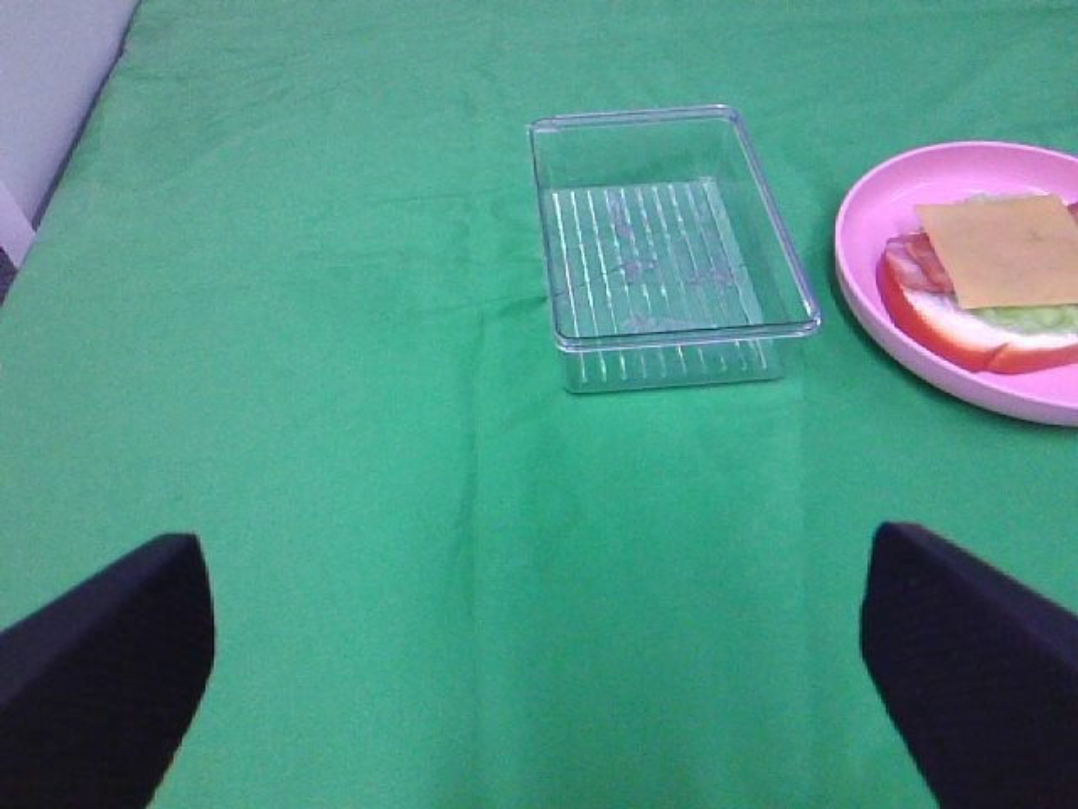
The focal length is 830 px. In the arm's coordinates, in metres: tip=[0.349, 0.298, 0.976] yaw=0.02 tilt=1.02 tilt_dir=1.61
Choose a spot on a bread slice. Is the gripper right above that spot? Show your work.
Bread slice: at (930, 319)
Going straight down, the gripper lands: below the image
Offset right in the image ≈ 0.210 m
Offset up in the image ≈ 0.243 m
Image right, in the arm's axes = (cos(yaw), sin(yaw)) = (cos(0.02), sin(0.02)) = (1.000, 0.020)
Image up, in the arm's axes = (-sin(yaw), cos(yaw)) = (-0.020, 1.000)
Move = offset right · image right + offset up · image up = 0.210 · (1.000, 0.020) + 0.243 · (-0.020, 1.000) = (0.205, 0.247) m
Target = tip + move = (0.349, 0.298) + (0.205, 0.247) = (0.554, 0.545) m
Length of the move = √(0.205² + 0.247²) = 0.321 m
Lined up (within 0.02 m)? 0.321 ≥ 0.02, so no
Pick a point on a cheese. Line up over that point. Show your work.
Cheese: at (1008, 251)
Going straight down, the gripper lands: below the image
Offset right in the image ≈ 0.264 m
Offset up in the image ≈ 0.289 m
Image right, in the arm's axes = (cos(yaw), sin(yaw)) = (cos(0.02), sin(0.02)) = (1.000, 0.020)
Image up, in the arm's axes = (-sin(yaw), cos(yaw)) = (-0.020, 1.000)
Move = offset right · image right + offset up · image up = 0.264 · (1.000, 0.020) + 0.289 · (-0.020, 1.000) = (0.258, 0.294) m
Target = tip + move = (0.349, 0.298) + (0.258, 0.294) = (0.607, 0.592) m
Length of the move = √(0.258² + 0.294²) = 0.391 m
Lined up already (within 0.02 m)? 0.391 ≥ 0.02, so no
